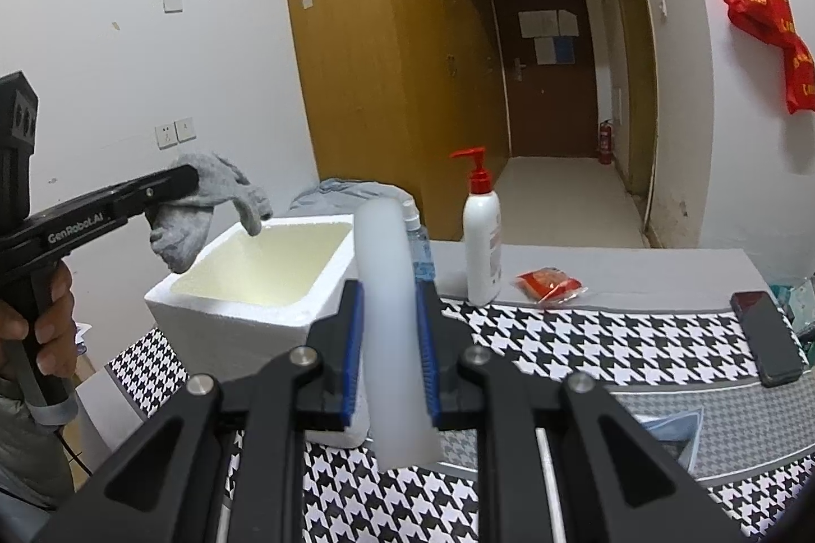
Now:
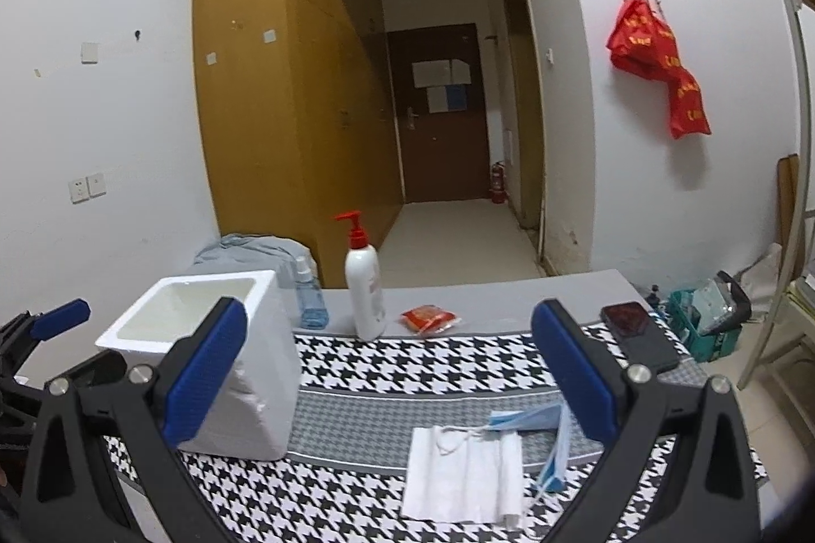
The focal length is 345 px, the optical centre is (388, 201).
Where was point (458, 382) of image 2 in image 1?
[580, 368]
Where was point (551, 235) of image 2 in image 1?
[659, 204]
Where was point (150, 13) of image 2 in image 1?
out of view
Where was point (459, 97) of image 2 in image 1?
[567, 49]
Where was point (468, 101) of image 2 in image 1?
[576, 54]
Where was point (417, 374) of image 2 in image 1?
[534, 353]
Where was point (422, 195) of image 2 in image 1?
[529, 149]
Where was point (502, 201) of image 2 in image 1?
[609, 162]
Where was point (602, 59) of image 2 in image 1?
[720, 13]
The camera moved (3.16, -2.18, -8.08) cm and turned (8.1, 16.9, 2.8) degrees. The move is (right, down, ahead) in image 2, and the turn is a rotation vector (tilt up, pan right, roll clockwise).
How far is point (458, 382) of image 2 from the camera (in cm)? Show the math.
In image 1: (580, 368)
Lens distortion: too large to triangulate
Estimated depth ≈ 38.7 cm
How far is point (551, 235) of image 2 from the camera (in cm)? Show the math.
In image 1: (659, 204)
Lens distortion: too large to triangulate
Estimated depth ≈ 194.2 cm
